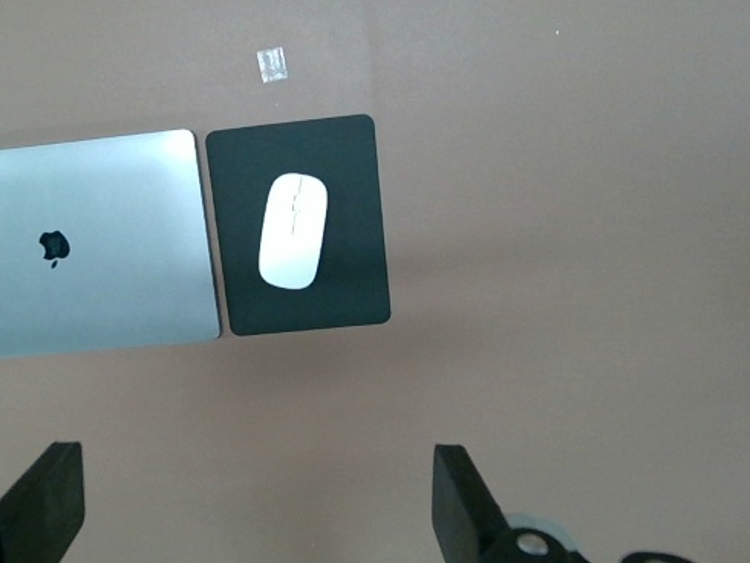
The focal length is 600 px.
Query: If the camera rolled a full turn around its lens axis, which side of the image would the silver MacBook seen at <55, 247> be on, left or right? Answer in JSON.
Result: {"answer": "left"}
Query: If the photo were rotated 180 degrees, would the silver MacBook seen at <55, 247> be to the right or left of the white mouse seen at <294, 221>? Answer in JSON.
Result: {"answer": "right"}
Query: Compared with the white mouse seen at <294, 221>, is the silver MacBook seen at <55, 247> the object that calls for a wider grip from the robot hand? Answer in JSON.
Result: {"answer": "yes"}
